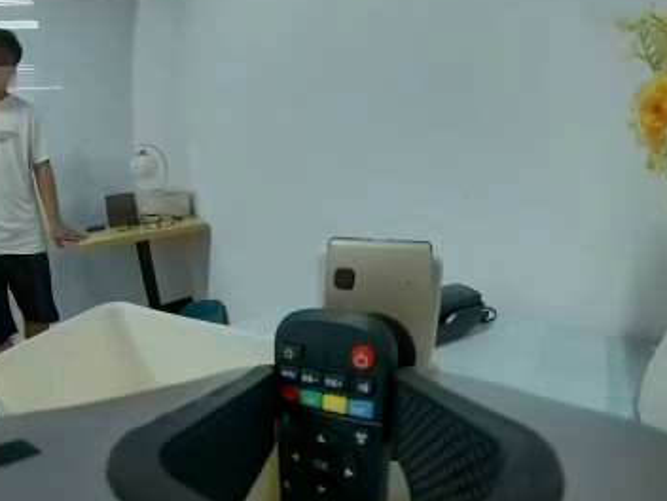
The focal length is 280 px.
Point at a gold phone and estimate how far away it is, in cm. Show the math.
Position in the image: (381, 278)
Opposite edges: (322, 298), (438, 304)
Span in the image = √((438 − 322)² + (304 − 298)²) = 116 px
Real span ≈ 4.8 cm
Depth = focal length × real span / span in the image = 280 × 4.8 / 116 = 11.6 cm
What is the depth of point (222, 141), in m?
1.096
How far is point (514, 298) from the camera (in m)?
0.400
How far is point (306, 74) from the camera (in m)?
0.685
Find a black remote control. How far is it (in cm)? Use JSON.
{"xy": [334, 490], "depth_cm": 9.4}
